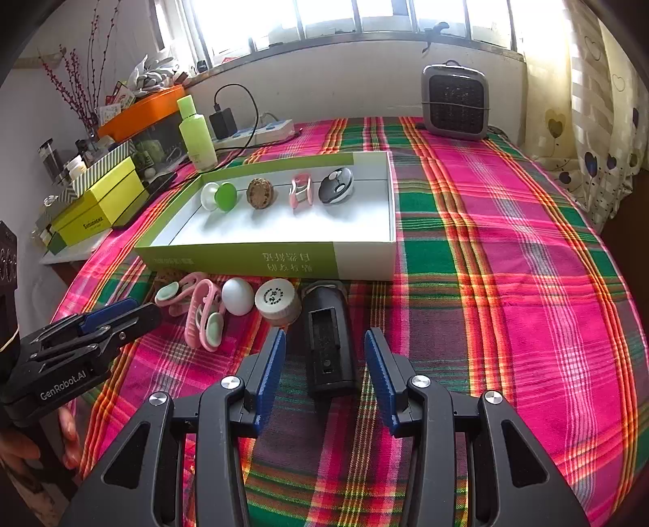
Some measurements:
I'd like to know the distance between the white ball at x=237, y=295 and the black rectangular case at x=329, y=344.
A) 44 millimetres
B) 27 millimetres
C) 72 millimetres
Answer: C)
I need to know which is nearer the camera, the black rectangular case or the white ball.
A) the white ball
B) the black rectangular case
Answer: B)
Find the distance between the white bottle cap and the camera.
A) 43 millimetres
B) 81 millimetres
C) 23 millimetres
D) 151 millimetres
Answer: D)
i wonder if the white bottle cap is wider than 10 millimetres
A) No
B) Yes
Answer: B)
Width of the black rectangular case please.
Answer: 22 millimetres
